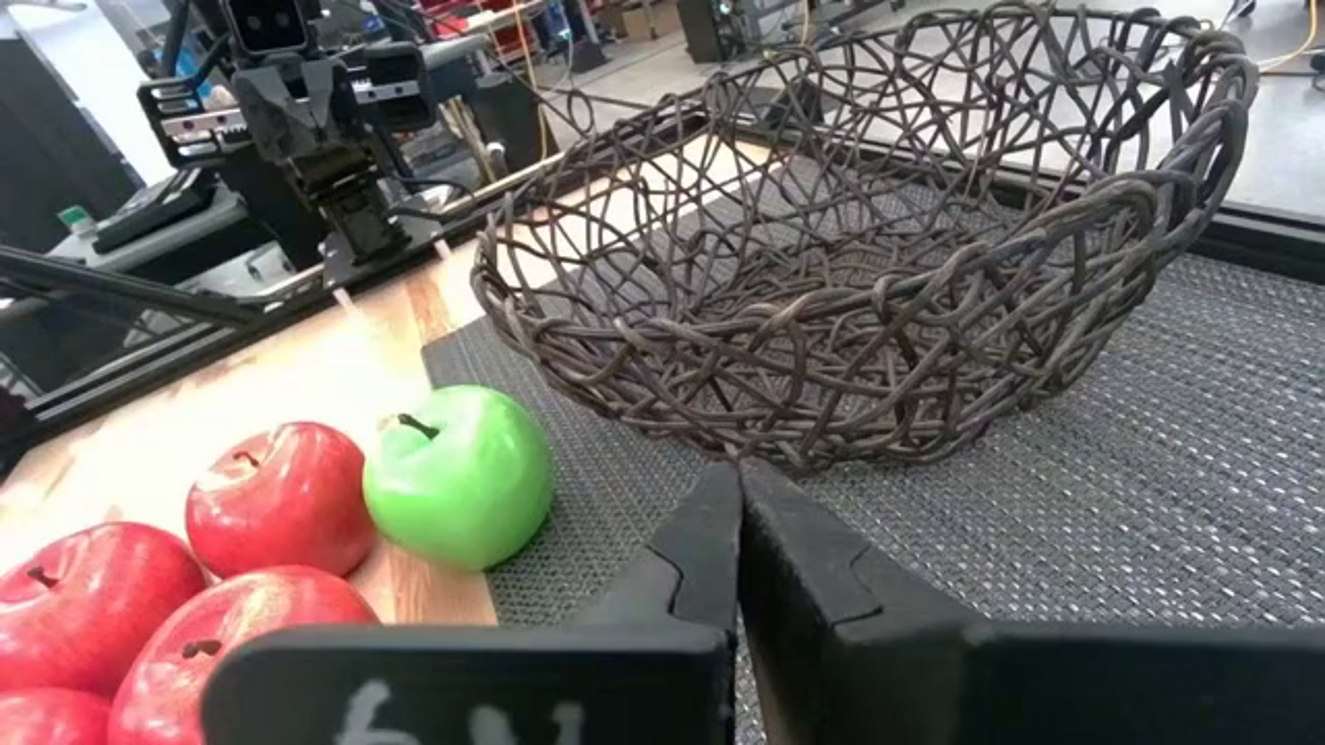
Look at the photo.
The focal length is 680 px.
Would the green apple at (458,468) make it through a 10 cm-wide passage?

Yes.

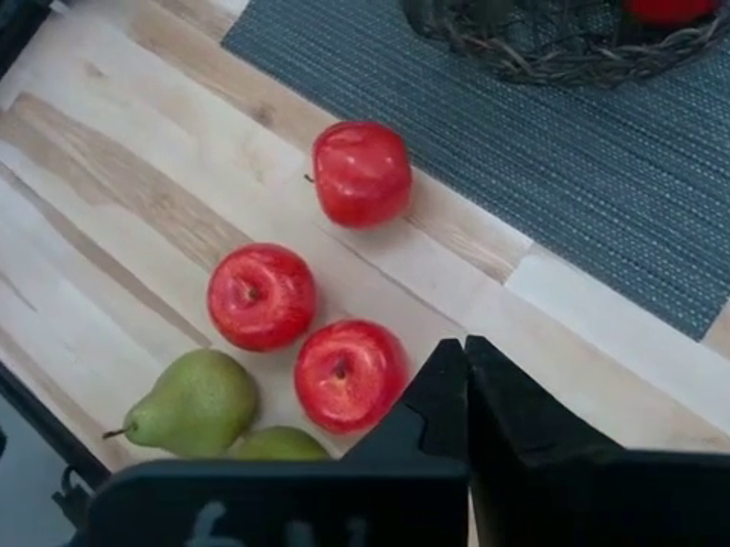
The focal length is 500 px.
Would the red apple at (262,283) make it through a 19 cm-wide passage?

Yes.

